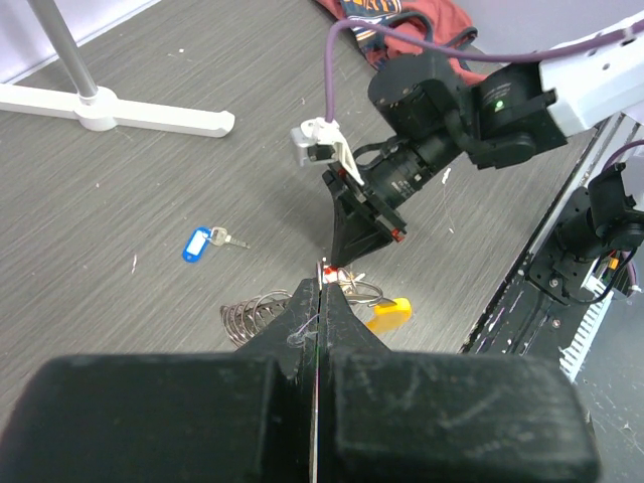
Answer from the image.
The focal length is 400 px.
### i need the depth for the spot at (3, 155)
The spot at (3, 155) sits about 51 centimetres away.

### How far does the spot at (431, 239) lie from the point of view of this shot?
I'd estimate 54 centimetres.

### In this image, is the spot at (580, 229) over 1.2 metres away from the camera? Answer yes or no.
no

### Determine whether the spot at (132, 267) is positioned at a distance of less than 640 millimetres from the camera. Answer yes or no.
yes

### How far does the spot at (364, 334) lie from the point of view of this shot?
Approximately 9 centimetres.

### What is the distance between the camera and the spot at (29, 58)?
The depth is 57 centimetres.

